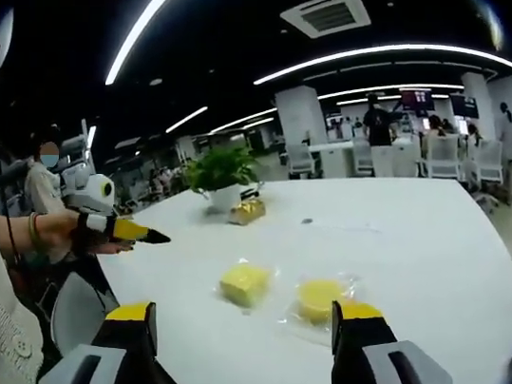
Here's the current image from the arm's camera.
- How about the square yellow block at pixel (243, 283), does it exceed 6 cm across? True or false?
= True.
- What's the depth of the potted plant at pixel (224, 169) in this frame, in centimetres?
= 89.6
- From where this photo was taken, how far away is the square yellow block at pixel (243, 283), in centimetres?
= 38.6
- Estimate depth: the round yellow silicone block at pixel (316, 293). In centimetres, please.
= 30.8
